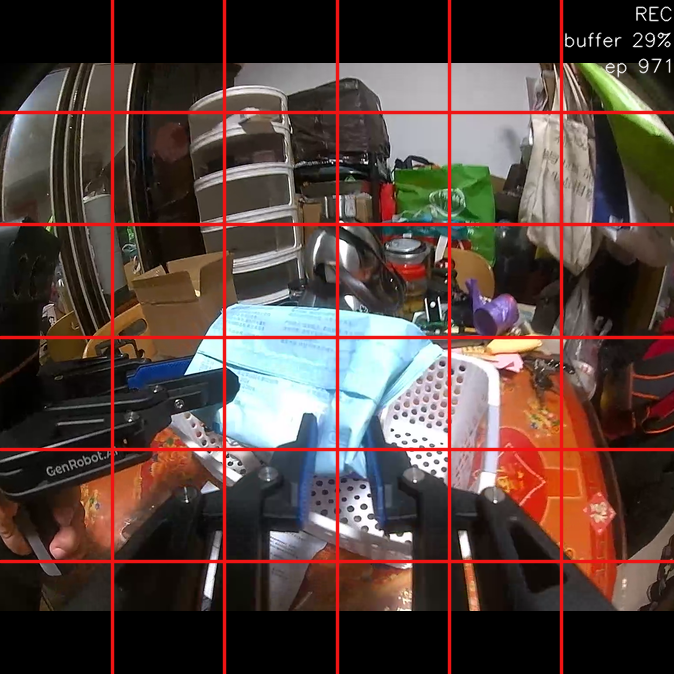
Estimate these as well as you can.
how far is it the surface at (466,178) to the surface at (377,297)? Approximately 73.3 cm.
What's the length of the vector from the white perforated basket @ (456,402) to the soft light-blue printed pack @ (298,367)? They're about 22.9 cm apart.
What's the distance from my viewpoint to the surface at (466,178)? That's 71.7 cm.
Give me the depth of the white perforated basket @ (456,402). Depth: 28.1 cm.
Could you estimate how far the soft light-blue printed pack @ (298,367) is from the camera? About 12.3 cm.
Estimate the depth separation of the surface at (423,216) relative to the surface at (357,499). Just about 58.7 cm.
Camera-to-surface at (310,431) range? Roughly 9.3 cm from the viewpoint.
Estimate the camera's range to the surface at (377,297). The depth is 32.7 cm.
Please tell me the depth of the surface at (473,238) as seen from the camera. Maybe 79.9 cm.
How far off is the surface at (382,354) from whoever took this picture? That's 11.1 cm.
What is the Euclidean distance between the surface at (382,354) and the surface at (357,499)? Roughly 20.8 cm.
